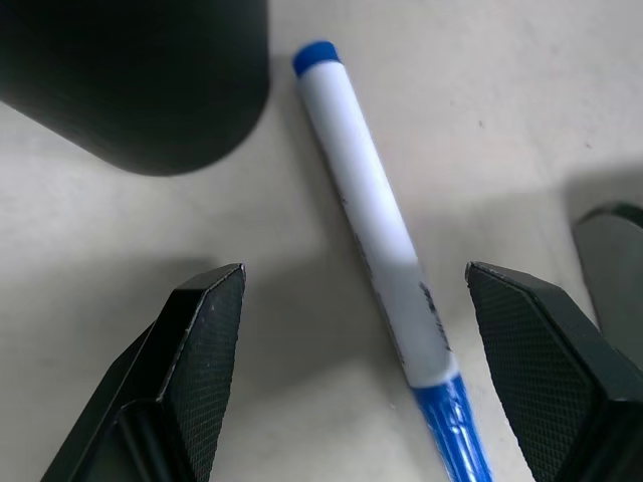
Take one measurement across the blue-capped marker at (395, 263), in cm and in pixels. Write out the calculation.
Real size ≈ 1.3 cm
Edges: (368, 275), (416, 256)
Size in the image = √((416 − 368)² + (275 − 256)²) = 52 px
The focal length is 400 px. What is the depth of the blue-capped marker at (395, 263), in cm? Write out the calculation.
Depth = focal length × real size / size in the image = 400 × 1.3 / 52 = 10.0 cm
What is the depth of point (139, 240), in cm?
10.6
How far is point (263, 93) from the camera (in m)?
0.10
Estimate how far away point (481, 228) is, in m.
0.11
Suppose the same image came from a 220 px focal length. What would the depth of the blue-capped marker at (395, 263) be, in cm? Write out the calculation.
Depth = focal length × real size / size in the image = 220 × 1.3 / 52 = 5.5 cm
